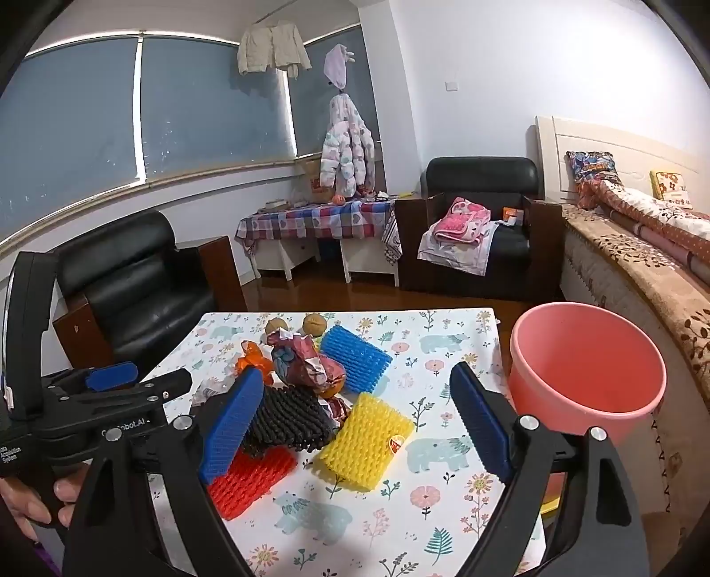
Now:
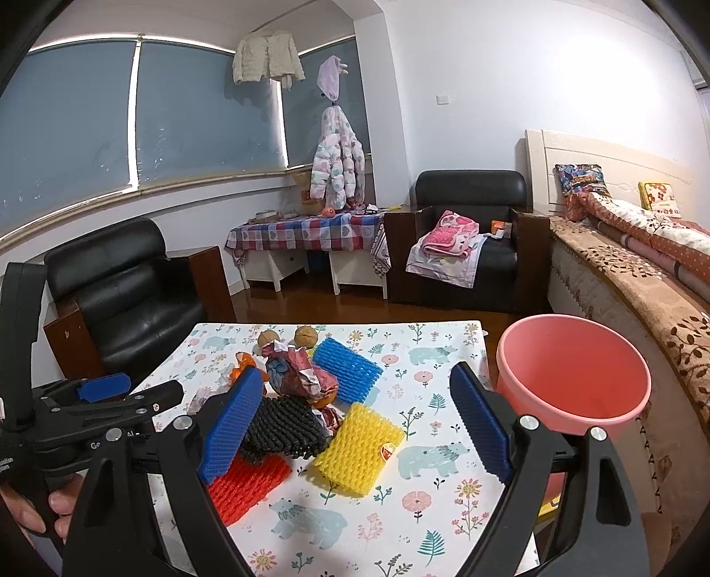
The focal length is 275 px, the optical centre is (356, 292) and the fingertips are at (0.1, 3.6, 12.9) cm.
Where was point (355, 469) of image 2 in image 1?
[362, 462]
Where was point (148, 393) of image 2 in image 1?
[157, 382]
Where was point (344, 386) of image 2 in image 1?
[352, 375]
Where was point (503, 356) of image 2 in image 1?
[517, 345]
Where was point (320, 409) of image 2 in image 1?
[327, 399]
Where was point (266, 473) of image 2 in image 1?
[271, 466]
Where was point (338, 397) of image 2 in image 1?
[346, 386]
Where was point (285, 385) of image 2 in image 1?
[290, 374]
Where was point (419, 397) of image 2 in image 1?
[429, 386]
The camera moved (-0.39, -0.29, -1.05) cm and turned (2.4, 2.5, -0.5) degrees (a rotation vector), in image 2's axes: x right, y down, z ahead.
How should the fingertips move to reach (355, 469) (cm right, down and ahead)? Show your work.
In image 1: (362, 462)
Lens distortion: too large to triangulate
Estimated depth: about 19.2 cm
Right of the camera: about -0.1 cm
Down from the camera: about 14.5 cm
From the fingertips = (right, down, depth) - fingertips = (-0.1, 14.5, 19.2) - (0.1, 3.6, 12.9) = (-0.2, 10.9, 6.3) cm
Between the fingers? no
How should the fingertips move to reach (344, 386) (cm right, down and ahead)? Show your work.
In image 1: (352, 375)
Lens distortion: small
With the camera's turn undone = (352, 375) rotated by (-2.4, -2.5, 0.5) degrees = (339, 388)
Disparity in x = 339 - 344 = -5 px, too small to triangulate
Estimated depth: about 29.1 cm
Right of the camera: about -1.3 cm
Down from the camera: about 10.4 cm
From the fingertips = (right, down, depth) - fingertips = (-1.3, 10.4, 29.1) - (0.1, 3.6, 12.9) = (-1.4, 6.8, 16.2) cm
Between the fingers? no
